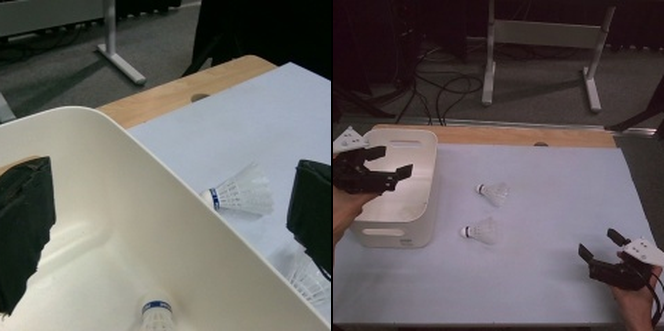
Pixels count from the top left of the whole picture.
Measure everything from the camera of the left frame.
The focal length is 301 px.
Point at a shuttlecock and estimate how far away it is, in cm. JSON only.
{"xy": [156, 313], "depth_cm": 25.2}
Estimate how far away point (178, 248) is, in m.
0.229
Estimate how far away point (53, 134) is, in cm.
25.1
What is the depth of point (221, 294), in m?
0.204
